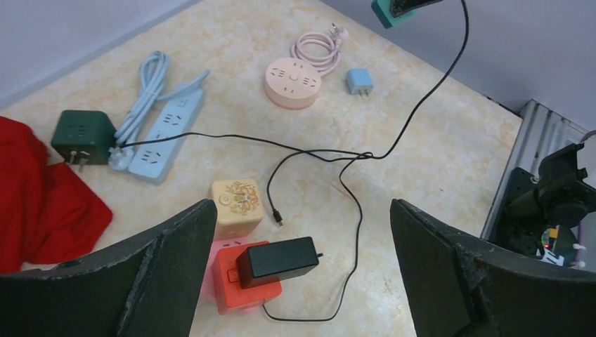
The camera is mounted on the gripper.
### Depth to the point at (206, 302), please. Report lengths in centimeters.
About 37.4 cm from the camera.

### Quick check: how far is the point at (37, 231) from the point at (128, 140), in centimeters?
Looks like 15.4 cm.

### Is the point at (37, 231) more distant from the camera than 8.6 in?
Yes.

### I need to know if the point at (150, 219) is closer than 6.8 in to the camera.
No.

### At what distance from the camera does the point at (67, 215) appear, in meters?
I'd estimate 0.372 m.

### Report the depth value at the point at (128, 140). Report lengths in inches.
That's 17.2 in.

